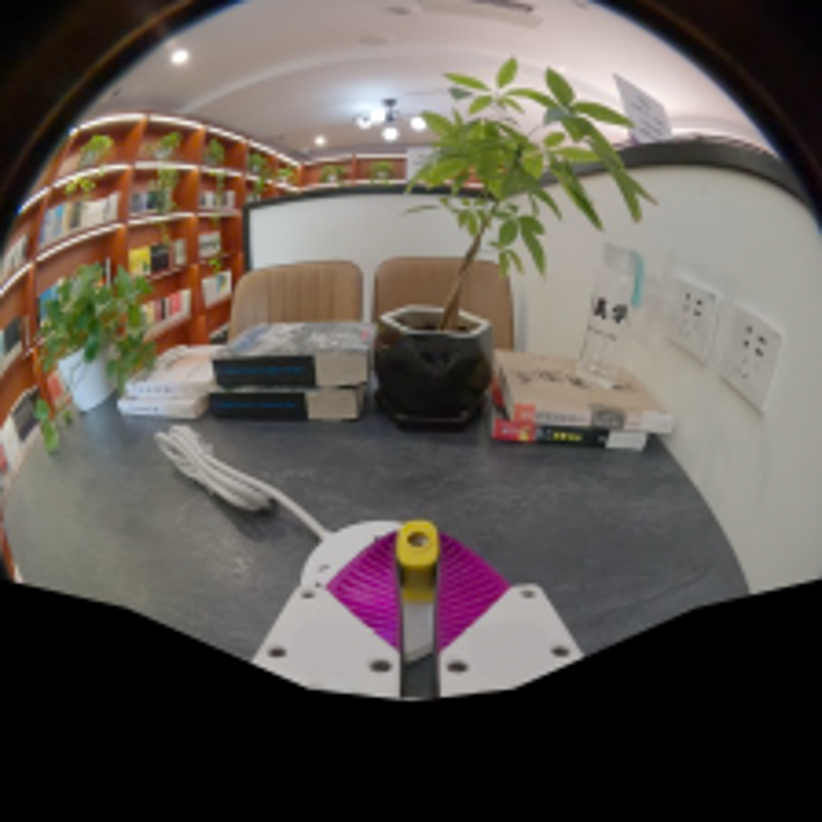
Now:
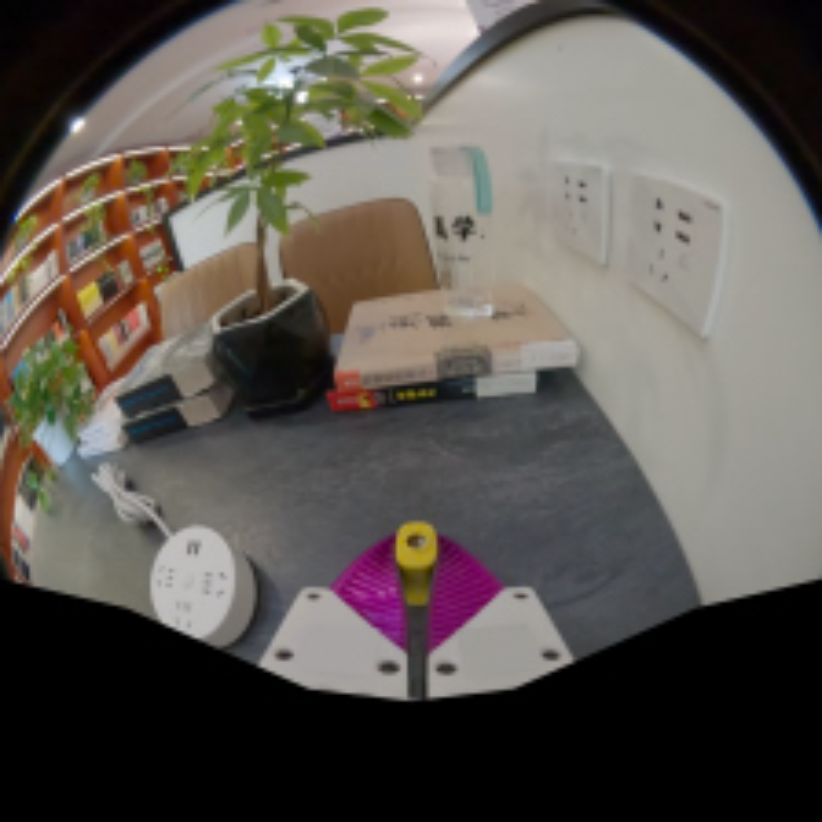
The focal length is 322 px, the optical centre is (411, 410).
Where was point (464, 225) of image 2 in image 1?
[620, 312]
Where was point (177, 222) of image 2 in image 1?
[256, 218]
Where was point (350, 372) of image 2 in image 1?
[527, 405]
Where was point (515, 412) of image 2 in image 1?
[633, 462]
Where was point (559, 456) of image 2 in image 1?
[666, 494]
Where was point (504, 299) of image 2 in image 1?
[615, 375]
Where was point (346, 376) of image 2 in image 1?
[524, 408]
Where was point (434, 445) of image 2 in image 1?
[587, 478]
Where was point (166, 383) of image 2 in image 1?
[303, 364]
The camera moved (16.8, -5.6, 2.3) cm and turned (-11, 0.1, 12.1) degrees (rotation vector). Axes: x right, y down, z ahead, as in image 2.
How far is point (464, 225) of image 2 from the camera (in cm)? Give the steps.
Same point in image 1: (620, 312)
Lens distortion: too large to triangulate
Estimated depth ≈ 26.0 cm
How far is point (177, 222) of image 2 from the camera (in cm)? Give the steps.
Same point in image 1: (256, 218)
Lens distortion: too large to triangulate
Estimated depth ≈ 96.9 cm
